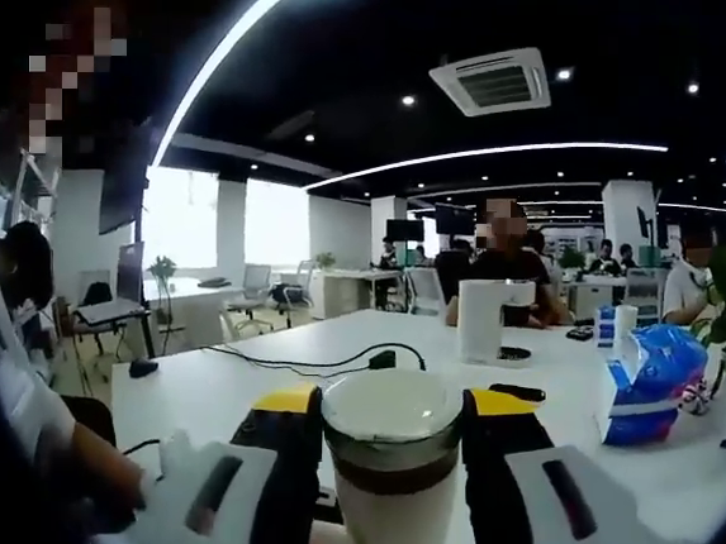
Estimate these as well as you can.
Between the cup lid at <392, 420> and the point at <167, 239>, the object deeper in the scene is the point at <167, 239>.
By my estimate, the point at <409, 472> is 0.08 meters from the camera.
In this image, the depth of the point at <298, 123> is roughly 3.39 meters.
The z-distance from the camera to the point at <343, 482> is 0.09 meters.
From the lens, the point at <181, 337> is about 2.30 meters away.
The camera sees the point at <395, 235> at a depth of 4.37 meters.
From the point at <395, 235> to the cup lid at <392, 420> it is 4.37 meters.
